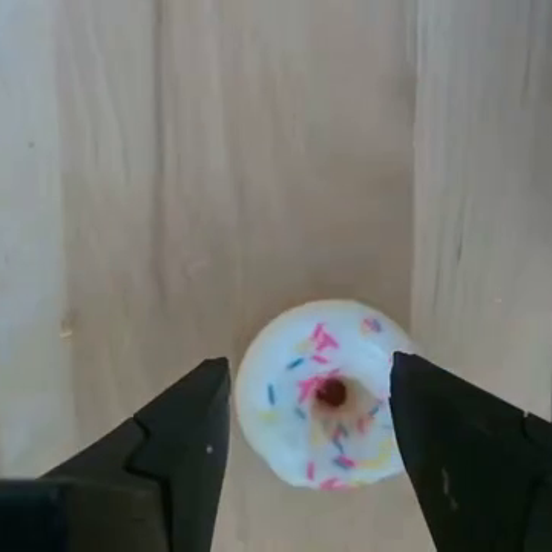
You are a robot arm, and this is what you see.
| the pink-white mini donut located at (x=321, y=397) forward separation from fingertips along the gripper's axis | 0.6 in |
